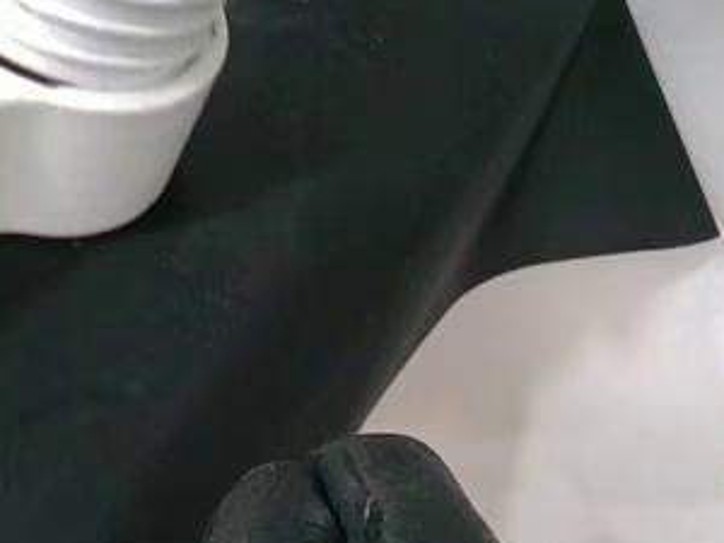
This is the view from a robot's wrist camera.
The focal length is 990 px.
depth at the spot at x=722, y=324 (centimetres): 45.5
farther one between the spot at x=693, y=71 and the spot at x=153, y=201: spot at x=693, y=71
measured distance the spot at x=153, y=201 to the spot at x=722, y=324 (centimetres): 30.4
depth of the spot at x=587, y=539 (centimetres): 56.5
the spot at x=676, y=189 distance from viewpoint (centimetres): 41.7
